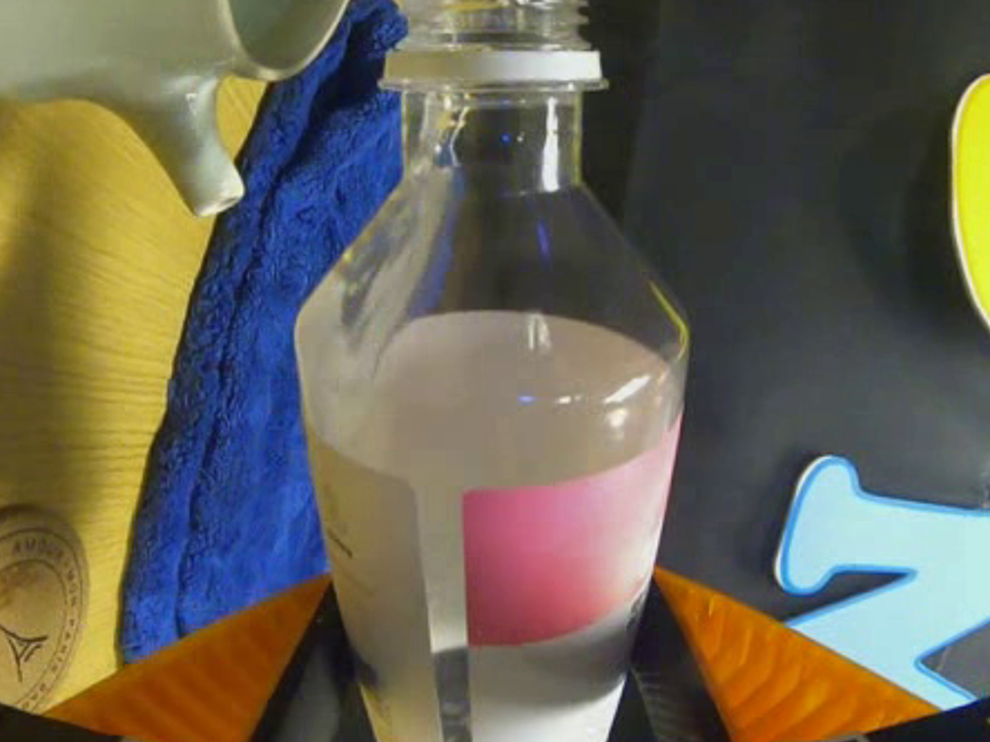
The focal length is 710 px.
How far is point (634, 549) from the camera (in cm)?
9.7
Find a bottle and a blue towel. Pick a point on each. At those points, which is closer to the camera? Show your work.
Bottle: at (487, 328), depth ≈ 8.5 cm
Blue towel: at (228, 424), depth ≈ 29.6 cm
Comparison: 8.5 < 29.6
Answer: bottle
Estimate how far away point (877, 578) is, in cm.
41.3
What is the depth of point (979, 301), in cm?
45.0
